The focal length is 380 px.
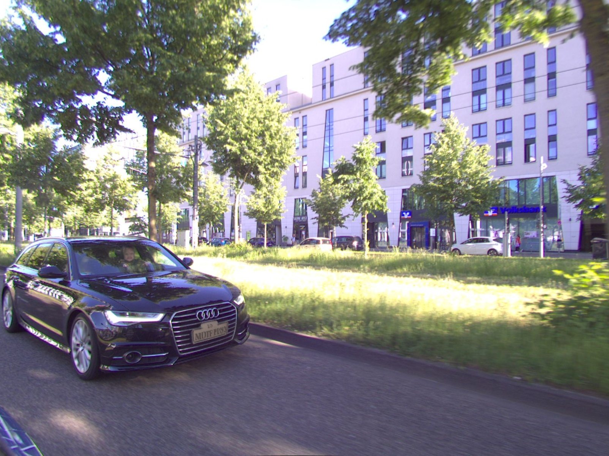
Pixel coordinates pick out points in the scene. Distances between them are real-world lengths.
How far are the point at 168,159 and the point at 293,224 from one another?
88.8ft

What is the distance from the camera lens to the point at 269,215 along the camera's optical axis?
3977 cm

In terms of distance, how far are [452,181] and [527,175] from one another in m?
14.1

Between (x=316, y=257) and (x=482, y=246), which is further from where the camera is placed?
(x=482, y=246)

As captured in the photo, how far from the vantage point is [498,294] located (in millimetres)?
8702

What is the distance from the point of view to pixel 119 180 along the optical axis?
37.7 metres

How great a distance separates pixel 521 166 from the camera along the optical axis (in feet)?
120

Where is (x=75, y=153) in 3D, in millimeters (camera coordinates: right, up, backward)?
(-10643, 3382, -17440)

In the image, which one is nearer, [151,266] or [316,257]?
[151,266]

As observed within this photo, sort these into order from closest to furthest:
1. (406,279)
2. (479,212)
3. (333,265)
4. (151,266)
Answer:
(151,266), (406,279), (333,265), (479,212)

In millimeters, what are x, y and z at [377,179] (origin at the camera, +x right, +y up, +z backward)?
(3691, 2395, -19139)

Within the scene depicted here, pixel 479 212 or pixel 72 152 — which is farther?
pixel 479 212

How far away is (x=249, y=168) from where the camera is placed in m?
24.6

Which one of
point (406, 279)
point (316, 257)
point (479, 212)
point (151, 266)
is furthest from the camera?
point (479, 212)

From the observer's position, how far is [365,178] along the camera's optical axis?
62.5 feet

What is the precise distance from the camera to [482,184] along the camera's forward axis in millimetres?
25889

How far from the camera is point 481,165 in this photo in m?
27.6

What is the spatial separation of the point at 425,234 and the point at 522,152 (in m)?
14.1

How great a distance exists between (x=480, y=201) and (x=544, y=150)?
14.2 meters

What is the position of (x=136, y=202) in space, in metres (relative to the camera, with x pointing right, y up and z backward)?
(-17.71, 2.64, -39.75)

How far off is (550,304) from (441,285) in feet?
9.74

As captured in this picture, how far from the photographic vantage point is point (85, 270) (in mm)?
6272

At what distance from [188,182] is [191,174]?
723 millimetres
